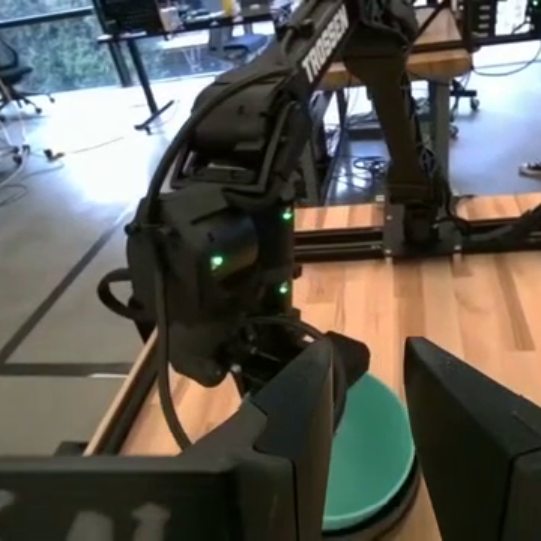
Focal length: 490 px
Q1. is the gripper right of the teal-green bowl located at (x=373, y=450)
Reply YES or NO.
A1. NO

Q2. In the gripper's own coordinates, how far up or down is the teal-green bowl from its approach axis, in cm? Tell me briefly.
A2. Offset is 24.0 cm down.

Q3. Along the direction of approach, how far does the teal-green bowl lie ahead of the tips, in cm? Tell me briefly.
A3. It's 25.9 cm.

